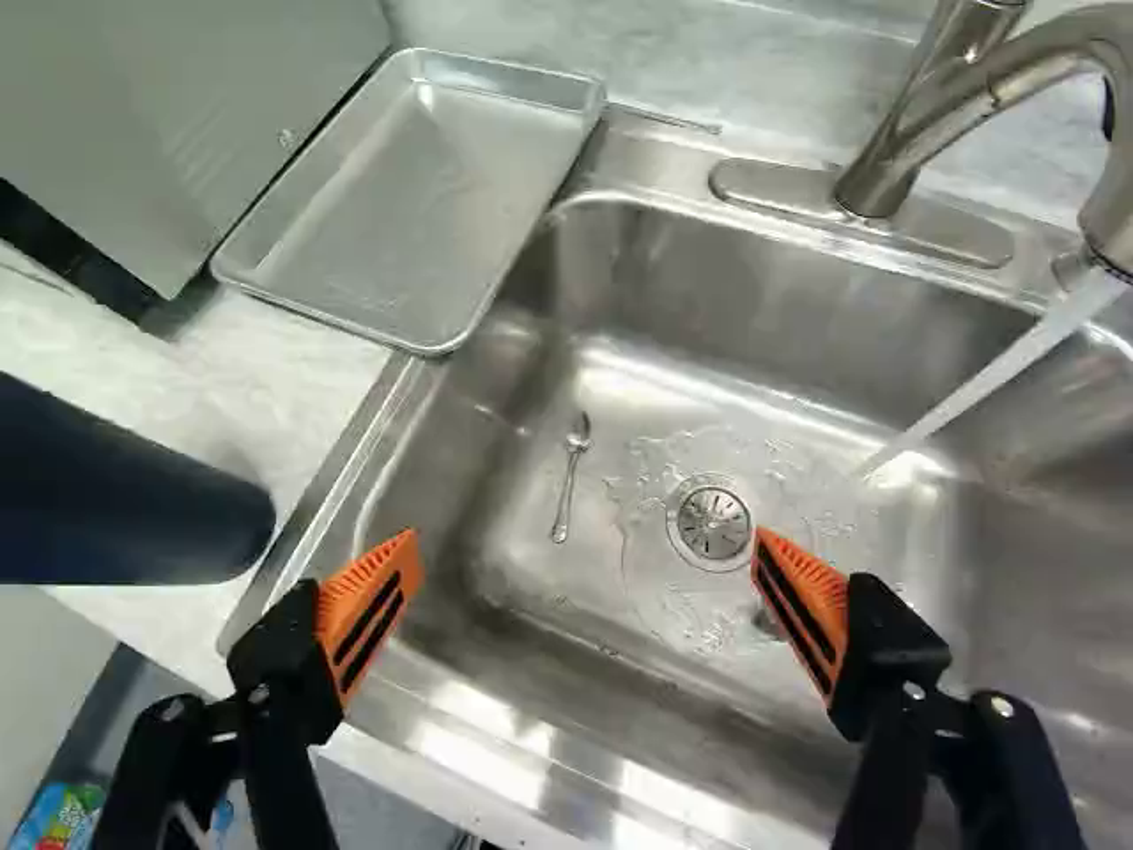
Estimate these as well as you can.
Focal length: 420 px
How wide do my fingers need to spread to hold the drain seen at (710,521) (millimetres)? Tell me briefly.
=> Width-wise, the drain seen at (710,521) comes in at 98 mm.
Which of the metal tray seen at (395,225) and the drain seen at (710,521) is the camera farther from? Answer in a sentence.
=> Between the metal tray seen at (395,225) and the drain seen at (710,521), the one lying at greater depth is the drain.
